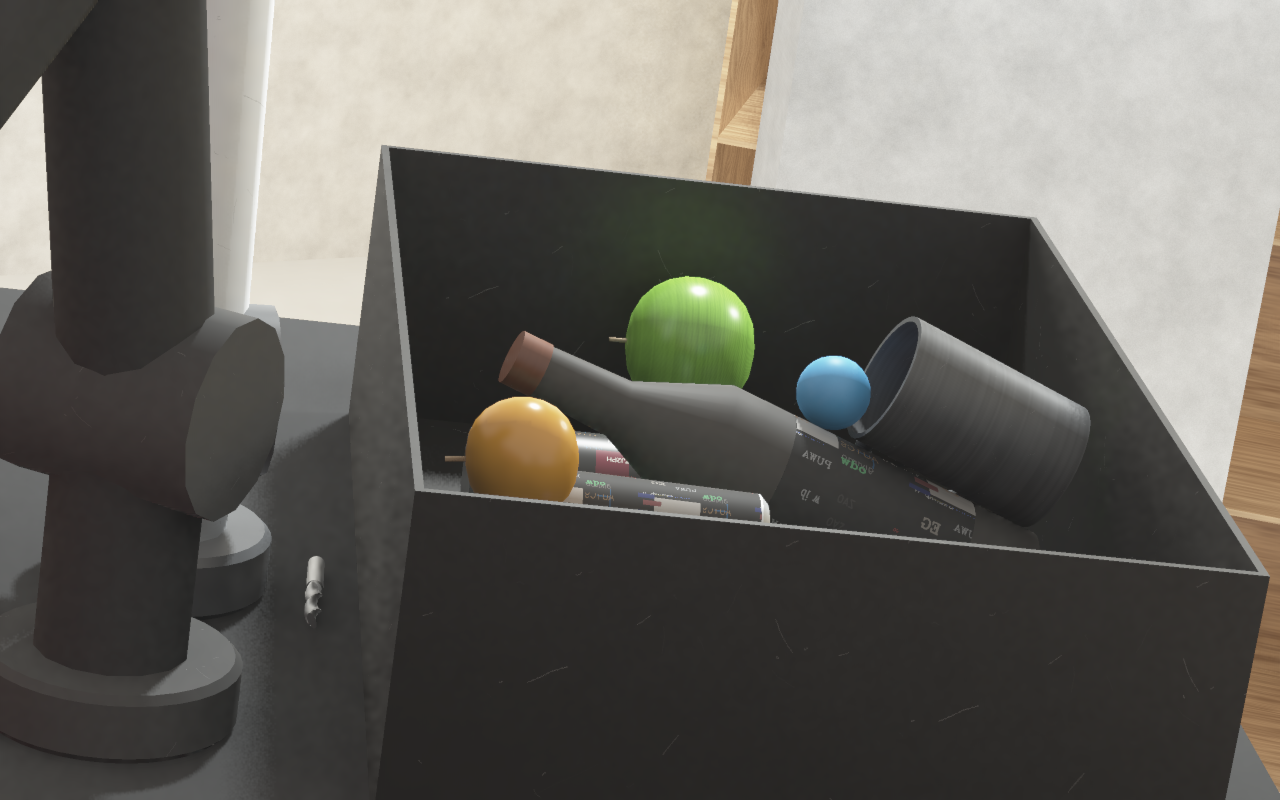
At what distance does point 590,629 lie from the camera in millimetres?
1825

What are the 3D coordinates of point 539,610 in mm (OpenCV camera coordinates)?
(-46, 96, 1819)

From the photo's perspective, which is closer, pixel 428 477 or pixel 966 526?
pixel 966 526

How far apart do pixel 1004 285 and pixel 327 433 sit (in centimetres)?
42.1

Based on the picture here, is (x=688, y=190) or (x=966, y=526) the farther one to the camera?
(x=688, y=190)

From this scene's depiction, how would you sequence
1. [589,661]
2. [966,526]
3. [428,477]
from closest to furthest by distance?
1. [589,661]
2. [966,526]
3. [428,477]

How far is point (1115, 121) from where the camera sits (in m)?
3.50

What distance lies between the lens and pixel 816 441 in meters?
2.10

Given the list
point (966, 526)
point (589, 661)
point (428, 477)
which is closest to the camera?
point (589, 661)

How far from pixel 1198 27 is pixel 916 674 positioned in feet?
5.67

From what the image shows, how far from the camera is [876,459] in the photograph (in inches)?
83.55

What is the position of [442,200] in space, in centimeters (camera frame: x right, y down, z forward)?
(-11.8, -11.9, 237.1)

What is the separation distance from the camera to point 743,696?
184.2 cm

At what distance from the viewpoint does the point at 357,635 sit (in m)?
2.08

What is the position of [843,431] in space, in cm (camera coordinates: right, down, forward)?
(12.5, 1.9, 244.1)

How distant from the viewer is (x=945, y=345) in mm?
2106

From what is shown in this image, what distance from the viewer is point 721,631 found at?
1.83 m

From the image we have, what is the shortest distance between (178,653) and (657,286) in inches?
20.50

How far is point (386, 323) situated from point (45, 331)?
31.2 cm

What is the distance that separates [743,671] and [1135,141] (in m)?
1.75

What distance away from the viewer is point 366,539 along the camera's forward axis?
2111 mm

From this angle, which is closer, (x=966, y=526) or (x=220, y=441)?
(x=220, y=441)

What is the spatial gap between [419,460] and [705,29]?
3605 millimetres
